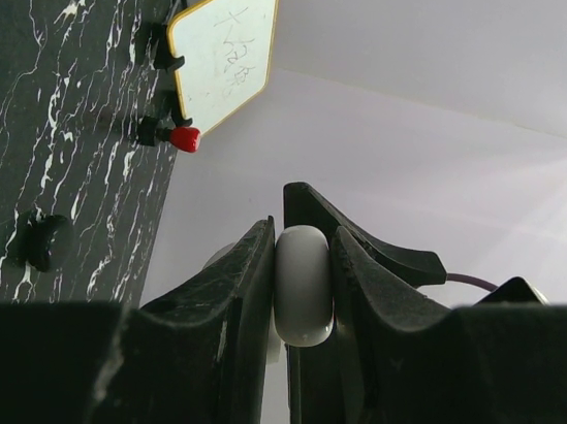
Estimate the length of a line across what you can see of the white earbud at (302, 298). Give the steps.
True size ≈ 3.9 cm
Endpoints: (300, 226), (304, 345)
Apparent size = √((304 − 300)² + (345 − 226)²) = 119 px
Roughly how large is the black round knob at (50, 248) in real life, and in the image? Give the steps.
True size ≈ 4.6 cm
Endpoints: (50, 216), (50, 270)
Apparent size = 270 − 216 = 54 px
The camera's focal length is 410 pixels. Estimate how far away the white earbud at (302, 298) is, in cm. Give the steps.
Depth = focal length × true size ÷ apparent size = 410 × 3.9 ÷ 119 = 13.4 cm
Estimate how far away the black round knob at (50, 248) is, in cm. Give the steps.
Depth = focal length × true size ÷ apparent size = 410 × 4.6 ÷ 54 = 34.9 cm
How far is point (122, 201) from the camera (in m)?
0.53
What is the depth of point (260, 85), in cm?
80.9
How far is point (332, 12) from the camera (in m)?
0.68
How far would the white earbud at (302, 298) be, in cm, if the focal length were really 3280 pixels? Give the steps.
Depth = focal length × true size ÷ apparent size = 3280 × 3.9 ÷ 119 = 107.5 cm
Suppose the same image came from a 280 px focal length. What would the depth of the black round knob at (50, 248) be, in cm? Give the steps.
Depth = focal length × true size ÷ apparent size = 280 × 4.6 ÷ 54 = 23.9 cm
